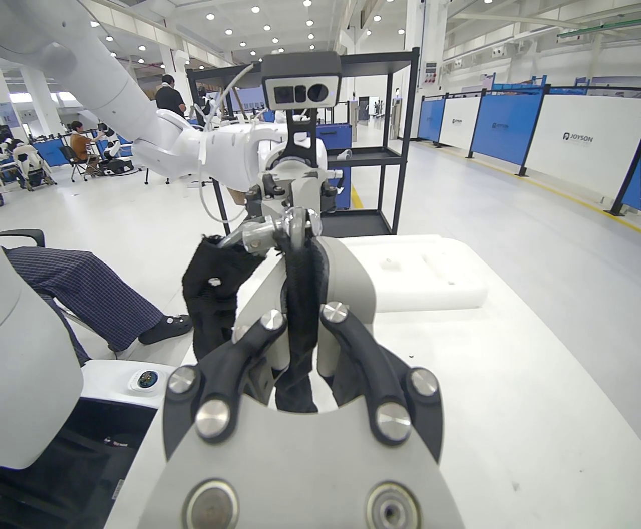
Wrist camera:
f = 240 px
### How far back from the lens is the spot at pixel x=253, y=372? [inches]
around 3.1 inches

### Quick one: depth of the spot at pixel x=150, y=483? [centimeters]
around 23.6 centimeters

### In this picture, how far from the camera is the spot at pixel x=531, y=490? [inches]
around 8.1 inches

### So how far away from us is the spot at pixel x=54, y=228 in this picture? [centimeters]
around 207.4 centimeters

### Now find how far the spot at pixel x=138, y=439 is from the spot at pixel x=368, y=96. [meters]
around 5.354 meters

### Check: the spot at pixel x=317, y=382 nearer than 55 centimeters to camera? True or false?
true

